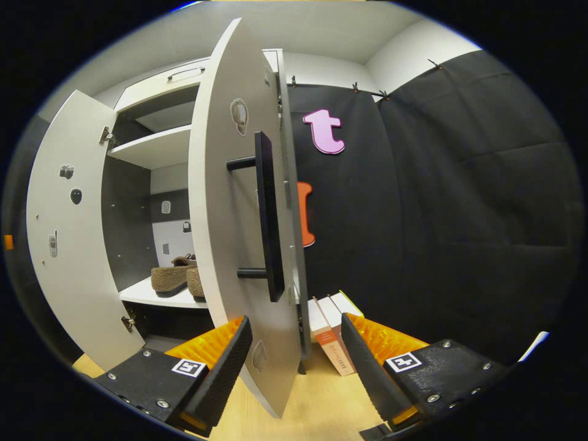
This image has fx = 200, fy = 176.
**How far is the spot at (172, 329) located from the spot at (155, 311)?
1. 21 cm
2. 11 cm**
2. 11 cm

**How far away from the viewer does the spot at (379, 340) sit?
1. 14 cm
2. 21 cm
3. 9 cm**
3. 9 cm

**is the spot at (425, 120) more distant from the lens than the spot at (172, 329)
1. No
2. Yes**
2. Yes

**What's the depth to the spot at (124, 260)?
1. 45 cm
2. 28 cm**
1. 45 cm

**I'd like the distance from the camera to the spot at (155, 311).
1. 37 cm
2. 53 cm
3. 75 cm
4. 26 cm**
2. 53 cm

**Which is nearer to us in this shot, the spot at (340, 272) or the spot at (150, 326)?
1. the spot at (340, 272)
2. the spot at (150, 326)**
2. the spot at (150, 326)

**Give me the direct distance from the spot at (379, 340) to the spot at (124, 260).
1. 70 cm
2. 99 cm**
1. 70 cm

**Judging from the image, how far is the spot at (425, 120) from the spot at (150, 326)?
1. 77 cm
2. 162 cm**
2. 162 cm

